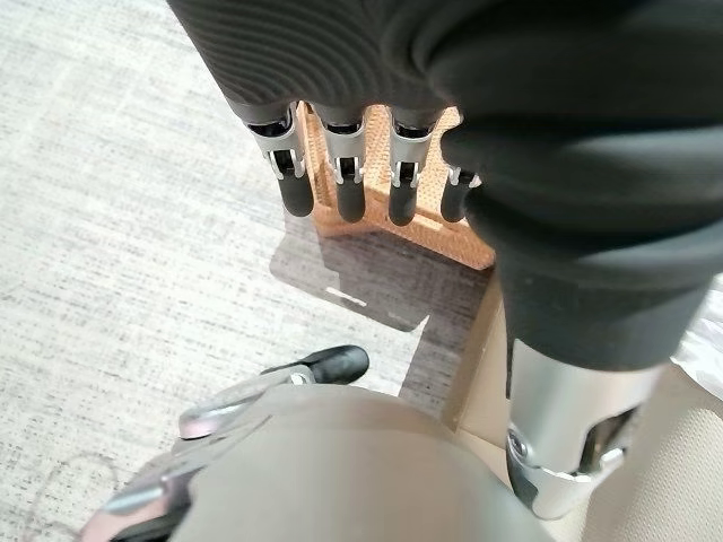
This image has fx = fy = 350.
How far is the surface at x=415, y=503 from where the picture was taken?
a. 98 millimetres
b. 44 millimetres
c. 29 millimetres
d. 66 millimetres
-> a.
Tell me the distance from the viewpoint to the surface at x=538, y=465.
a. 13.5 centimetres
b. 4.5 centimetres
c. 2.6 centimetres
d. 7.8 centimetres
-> d.
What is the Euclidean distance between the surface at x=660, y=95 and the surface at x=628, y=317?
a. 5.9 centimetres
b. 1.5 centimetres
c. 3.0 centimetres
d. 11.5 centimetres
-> c.
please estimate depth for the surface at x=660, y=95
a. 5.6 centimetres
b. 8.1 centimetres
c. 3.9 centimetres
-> c.
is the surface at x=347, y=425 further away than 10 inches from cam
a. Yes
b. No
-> b.
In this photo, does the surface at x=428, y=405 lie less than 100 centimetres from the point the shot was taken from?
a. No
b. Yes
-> b.
